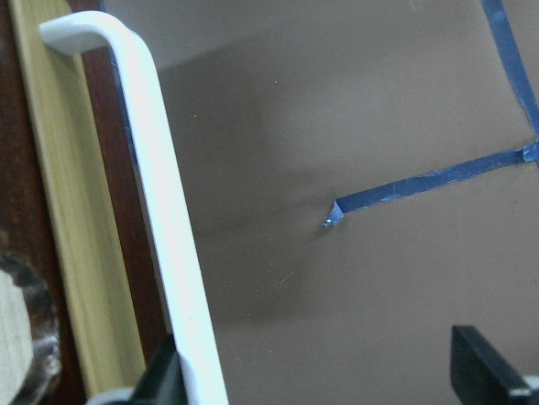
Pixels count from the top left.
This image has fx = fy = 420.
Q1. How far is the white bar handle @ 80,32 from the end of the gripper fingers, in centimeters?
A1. 14.1 cm

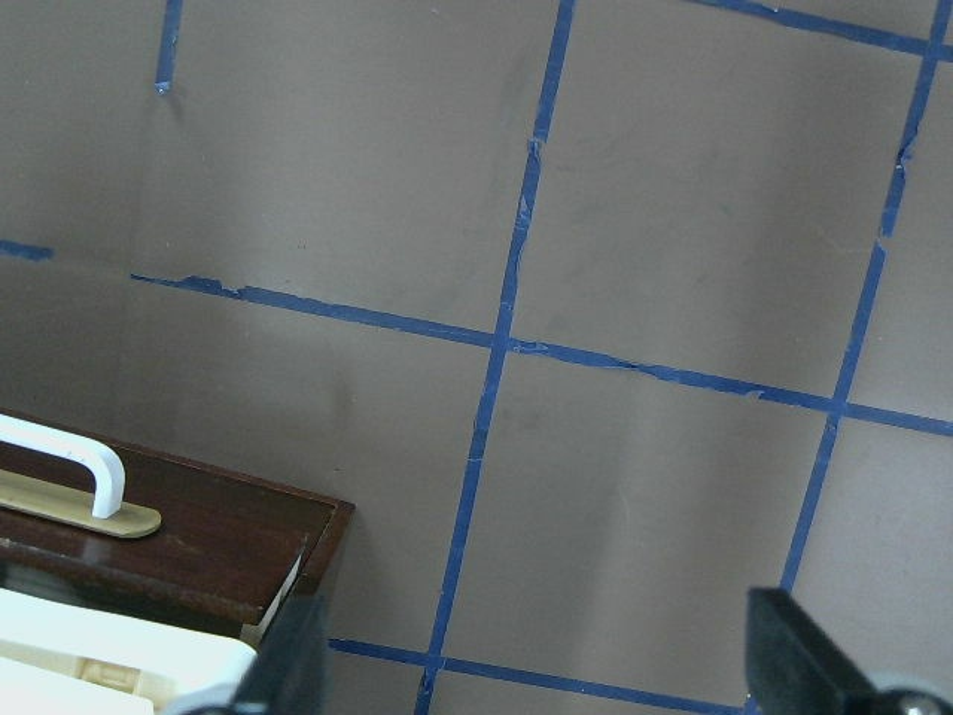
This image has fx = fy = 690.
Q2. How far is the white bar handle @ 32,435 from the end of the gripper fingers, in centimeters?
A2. 26.1 cm

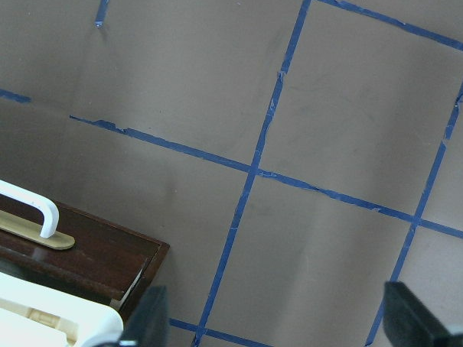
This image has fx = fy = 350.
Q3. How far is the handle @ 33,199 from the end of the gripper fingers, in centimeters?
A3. 25.1 cm

